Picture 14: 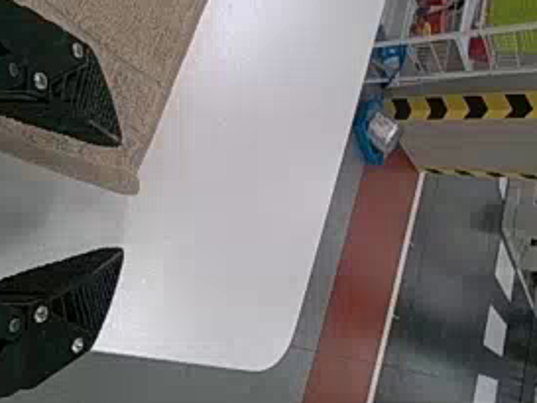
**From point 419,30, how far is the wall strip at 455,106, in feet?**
2.1 ft

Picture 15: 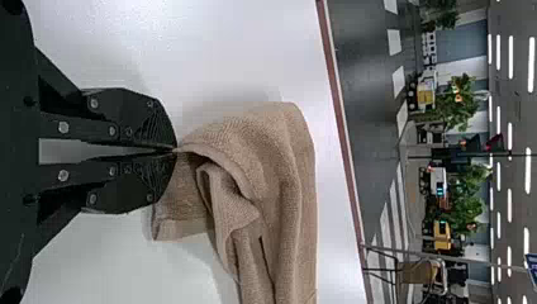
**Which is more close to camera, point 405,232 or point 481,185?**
point 405,232

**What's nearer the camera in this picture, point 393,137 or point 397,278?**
point 397,278

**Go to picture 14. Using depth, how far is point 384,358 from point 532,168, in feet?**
4.9 ft

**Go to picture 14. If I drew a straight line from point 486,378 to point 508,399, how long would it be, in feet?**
9.5 ft

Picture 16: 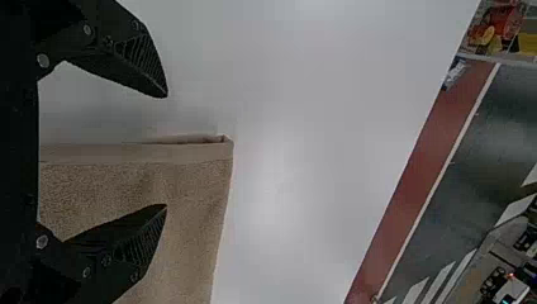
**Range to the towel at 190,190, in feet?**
0.8 ft

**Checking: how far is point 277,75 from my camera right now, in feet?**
0.9 ft

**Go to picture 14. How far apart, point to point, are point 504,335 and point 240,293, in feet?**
26.9 ft

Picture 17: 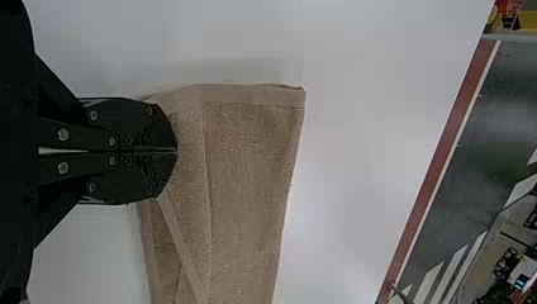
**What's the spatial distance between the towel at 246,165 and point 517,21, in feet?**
7.0 ft

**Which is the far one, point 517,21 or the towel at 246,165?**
point 517,21

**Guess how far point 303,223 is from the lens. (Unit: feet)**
1.2 ft

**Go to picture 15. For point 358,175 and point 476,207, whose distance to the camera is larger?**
point 476,207

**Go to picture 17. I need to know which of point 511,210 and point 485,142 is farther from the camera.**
point 511,210

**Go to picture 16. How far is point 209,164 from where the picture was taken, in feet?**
0.8 ft

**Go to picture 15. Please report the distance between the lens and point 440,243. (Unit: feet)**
26.4 ft

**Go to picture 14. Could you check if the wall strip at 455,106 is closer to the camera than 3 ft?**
no

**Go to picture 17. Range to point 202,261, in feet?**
0.9 ft

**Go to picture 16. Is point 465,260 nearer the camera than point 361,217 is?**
no

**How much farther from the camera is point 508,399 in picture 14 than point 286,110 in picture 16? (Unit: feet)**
26.1 ft

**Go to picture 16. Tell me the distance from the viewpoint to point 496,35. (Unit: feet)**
3.8 ft

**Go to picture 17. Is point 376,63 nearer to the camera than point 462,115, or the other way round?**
point 376,63

